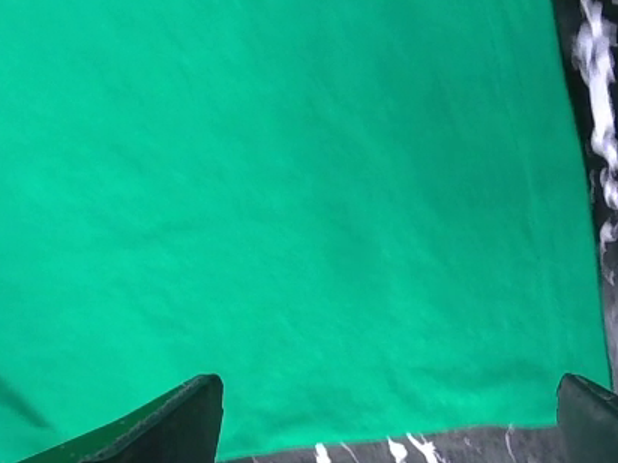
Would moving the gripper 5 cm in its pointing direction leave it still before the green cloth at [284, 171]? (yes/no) yes
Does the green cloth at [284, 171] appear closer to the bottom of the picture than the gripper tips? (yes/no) no
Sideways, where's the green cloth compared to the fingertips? left by 3.9 cm
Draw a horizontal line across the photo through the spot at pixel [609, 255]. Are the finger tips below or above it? below
